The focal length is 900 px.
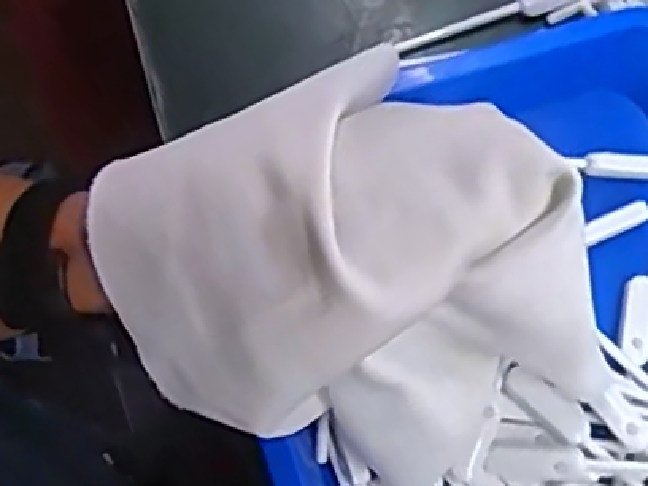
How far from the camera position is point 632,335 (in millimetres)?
442

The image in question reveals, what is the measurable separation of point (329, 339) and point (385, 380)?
6.0cm

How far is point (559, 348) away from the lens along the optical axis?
0.354 metres

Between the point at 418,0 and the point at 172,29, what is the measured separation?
13.2 cm

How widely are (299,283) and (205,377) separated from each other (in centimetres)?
7.0

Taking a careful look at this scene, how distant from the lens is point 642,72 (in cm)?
44.6

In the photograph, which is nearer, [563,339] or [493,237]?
[493,237]

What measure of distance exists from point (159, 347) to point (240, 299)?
0.163 ft

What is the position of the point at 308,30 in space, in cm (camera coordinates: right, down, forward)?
(-0.8, -11.2, 47.7)

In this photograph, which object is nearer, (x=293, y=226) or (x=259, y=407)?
(x=293, y=226)

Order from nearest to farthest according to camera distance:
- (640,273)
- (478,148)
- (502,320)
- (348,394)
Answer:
(478,148) → (502,320) → (348,394) → (640,273)

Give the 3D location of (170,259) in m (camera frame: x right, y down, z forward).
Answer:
(-0.056, 0.006, 0.331)

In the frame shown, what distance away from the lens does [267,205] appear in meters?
0.308

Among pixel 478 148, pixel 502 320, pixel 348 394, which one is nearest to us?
pixel 478 148

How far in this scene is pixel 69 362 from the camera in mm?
516

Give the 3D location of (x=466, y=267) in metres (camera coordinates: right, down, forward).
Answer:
(0.049, 0.008, 0.309)

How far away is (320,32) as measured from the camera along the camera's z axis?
0.476 meters

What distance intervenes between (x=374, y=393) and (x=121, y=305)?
0.108 metres

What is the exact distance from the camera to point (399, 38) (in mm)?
474

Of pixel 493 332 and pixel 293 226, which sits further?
pixel 493 332

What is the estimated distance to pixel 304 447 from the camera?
407mm

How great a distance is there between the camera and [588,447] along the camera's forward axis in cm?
41.6

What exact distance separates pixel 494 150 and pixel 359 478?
0.188 meters
